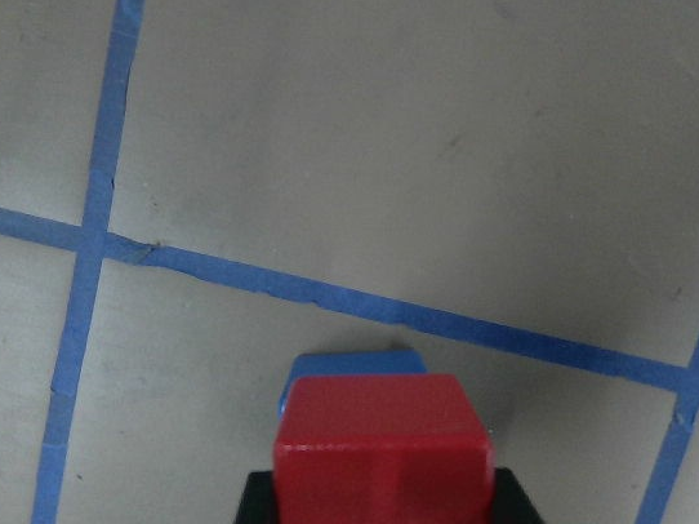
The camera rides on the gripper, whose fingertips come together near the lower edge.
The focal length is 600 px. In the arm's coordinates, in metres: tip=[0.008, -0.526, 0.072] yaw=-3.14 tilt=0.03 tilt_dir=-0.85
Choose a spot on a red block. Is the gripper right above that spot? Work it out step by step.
Red block: at (384, 470)
Spot straight below the gripper: (378, 502)
Gap right in the image ≈ 0.001 m
Gap up in the image ≈ 0.017 m
Image right, in the arm's axes = (cos(yaw), sin(yaw)) = (cos(-3.14), sin(-3.14)) = (-1.000, -0.002)
Image up, in the arm's axes = (-sin(yaw), cos(yaw)) = (0.002, -1.000)
Move = gap right * image right + gap up * image up = 0.001 * (-1.000, -0.002) + 0.017 * (0.002, -1.000) = (-0.001, -0.017) m
New position = tip + move = (0.008, -0.526) + (-0.001, -0.017) = (0.007, -0.543) m
Length of the move = sqrt((-0.001)^2 + (-0.017)^2) = 0.017 m
Lined up (within 0.02 m)? 0.017 < 0.02, so yes
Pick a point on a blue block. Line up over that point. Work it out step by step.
Blue block: at (370, 363)
Spot straight below the gripper: (378, 502)
Gap right in the image ≈ 0.000 m
Gap up in the image ≈ 0.024 m
Image right, in the arm's axes = (cos(yaw), sin(yaw)) = (cos(-3.14), sin(-3.14)) = (-1.000, -0.002)
Image up, in the arm's axes = (-sin(yaw), cos(yaw)) = (0.002, -1.000)
Move = gap right * image right + gap up * image up = 0.000 * (-1.000, -0.002) + 0.024 * (0.002, -1.000) = (0.000, -0.024) m
New position = tip + move = (0.008, -0.526) + (0.000, -0.024) = (0.008, -0.550) m
Length of the move = sqrt(0.000^2 + (-0.024)^2) = 0.024 m
Lined up before moving (within 0.02 m)? 0.024 >= 0.02, so no
